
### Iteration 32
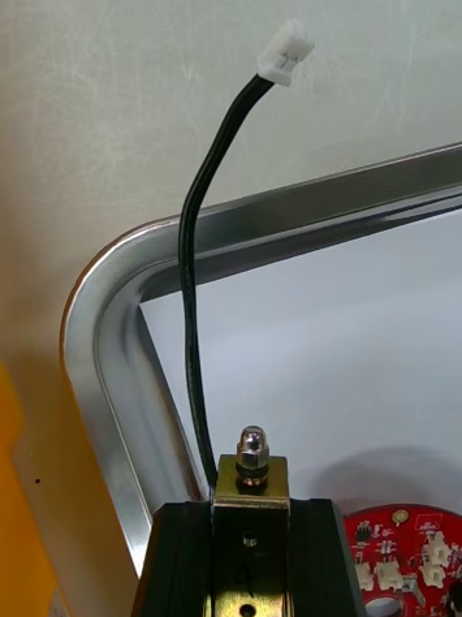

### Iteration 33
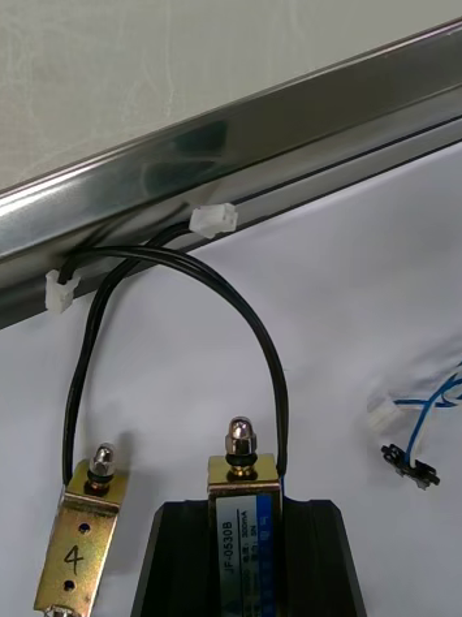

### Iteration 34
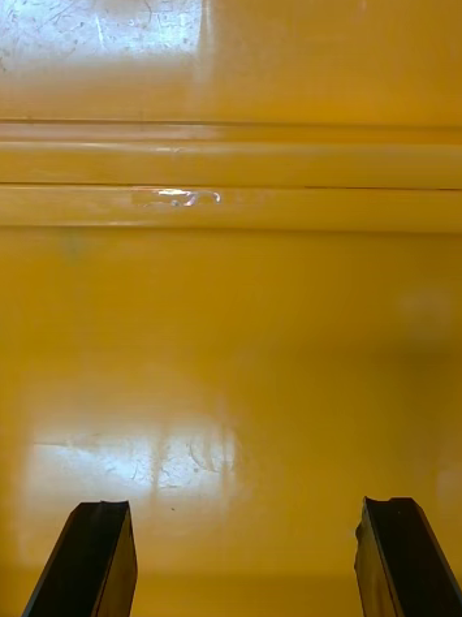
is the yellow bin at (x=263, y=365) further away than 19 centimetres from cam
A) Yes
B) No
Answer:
A
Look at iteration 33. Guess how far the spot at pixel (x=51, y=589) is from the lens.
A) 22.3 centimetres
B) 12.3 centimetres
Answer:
B
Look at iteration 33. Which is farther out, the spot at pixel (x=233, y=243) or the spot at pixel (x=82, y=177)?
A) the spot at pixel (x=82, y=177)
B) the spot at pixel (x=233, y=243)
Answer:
B
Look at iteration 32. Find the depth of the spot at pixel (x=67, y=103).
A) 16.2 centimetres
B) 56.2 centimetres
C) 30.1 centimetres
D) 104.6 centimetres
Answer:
A
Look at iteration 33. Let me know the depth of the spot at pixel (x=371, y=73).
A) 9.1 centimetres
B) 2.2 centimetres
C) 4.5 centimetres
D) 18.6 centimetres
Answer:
A
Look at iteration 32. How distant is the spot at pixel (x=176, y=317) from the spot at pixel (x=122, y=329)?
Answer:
1.9 centimetres.
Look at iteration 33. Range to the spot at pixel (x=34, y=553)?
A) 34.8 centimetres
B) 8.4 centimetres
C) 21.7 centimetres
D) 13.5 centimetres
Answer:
D
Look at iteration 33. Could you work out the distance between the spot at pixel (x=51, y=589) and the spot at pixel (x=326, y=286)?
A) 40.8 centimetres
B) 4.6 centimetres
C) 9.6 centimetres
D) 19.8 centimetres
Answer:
C
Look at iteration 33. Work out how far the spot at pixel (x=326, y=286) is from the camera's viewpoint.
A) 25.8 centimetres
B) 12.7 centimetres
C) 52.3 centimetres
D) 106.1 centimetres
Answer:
B
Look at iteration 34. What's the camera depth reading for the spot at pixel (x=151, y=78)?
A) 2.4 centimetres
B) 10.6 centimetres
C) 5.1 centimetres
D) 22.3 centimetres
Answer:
D
